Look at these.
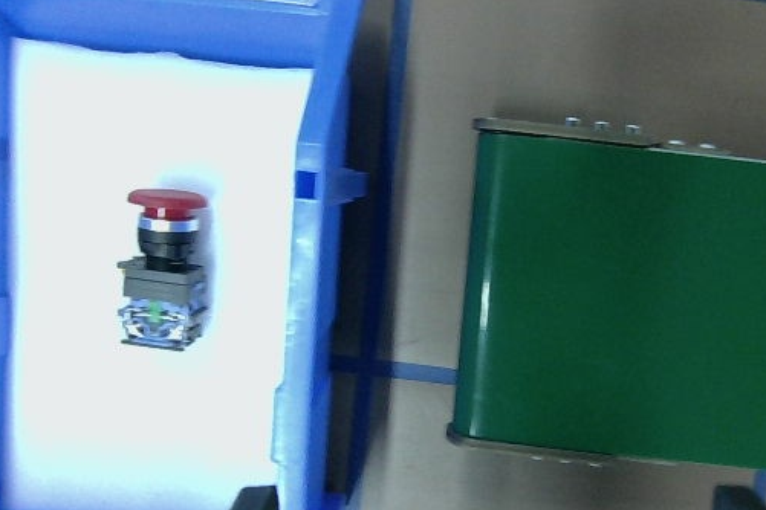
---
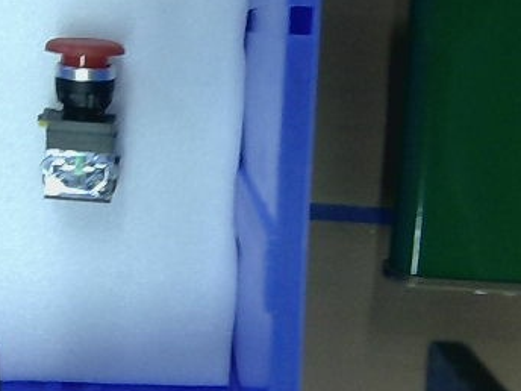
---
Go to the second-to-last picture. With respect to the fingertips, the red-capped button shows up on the left side of the frame.
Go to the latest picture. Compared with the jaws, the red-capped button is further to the left in the image.
